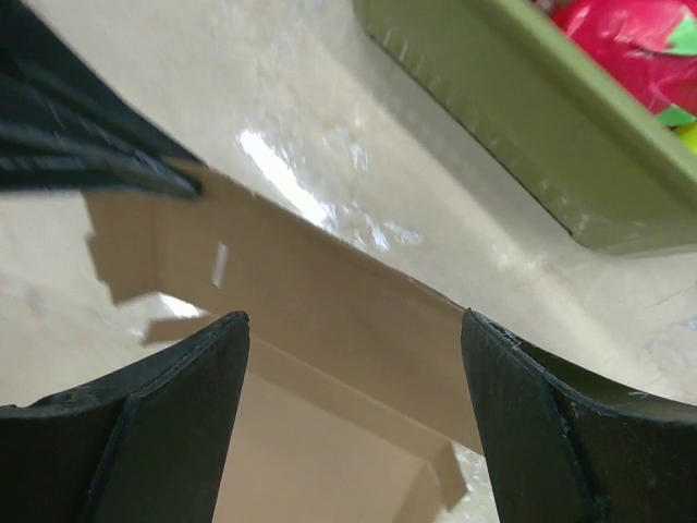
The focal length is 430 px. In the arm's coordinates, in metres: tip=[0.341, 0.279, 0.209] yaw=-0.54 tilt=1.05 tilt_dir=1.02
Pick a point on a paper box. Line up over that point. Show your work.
Paper box: at (327, 294)
Going straight down, the gripper lands at: (352, 327)
Gap right in the picture ≈ -0.012 m
Gap up in the picture ≈ 0.016 m
Picture right, in the arm's axes = (cos(yaw), sin(yaw)) = (cos(-0.54), sin(-0.54)) = (0.858, -0.514)
Picture up, in the arm's axes = (-sin(yaw), cos(yaw)) = (0.514, 0.858)
Move = gap right × picture right + gap up × picture up = -0.012 × (0.858, -0.514) + 0.016 × (0.514, 0.858) = (-0.002, 0.020) m
New position = tip + move = (0.341, 0.279) + (-0.002, 0.020) = (0.339, 0.299) m
Distance to move = √((-0.002)² + 0.020²) = 0.02010 m
Already lined up (within 0.02 m)? 0.02010 ≥ 0.02, so no
